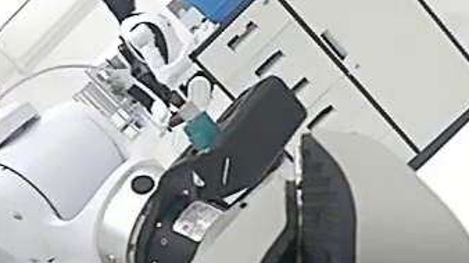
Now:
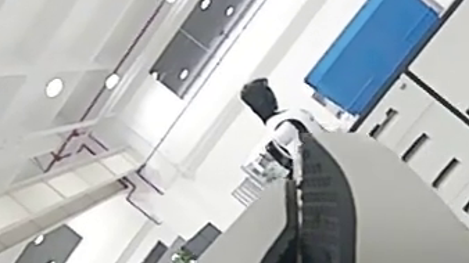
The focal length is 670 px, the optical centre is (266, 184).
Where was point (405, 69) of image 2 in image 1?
out of view
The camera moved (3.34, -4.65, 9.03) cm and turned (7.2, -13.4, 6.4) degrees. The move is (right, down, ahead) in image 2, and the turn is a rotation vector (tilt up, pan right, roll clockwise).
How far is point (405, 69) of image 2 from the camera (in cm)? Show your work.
Same point in image 1: out of view, so can't triangulate
Depth by eye ≈ 202.2 cm
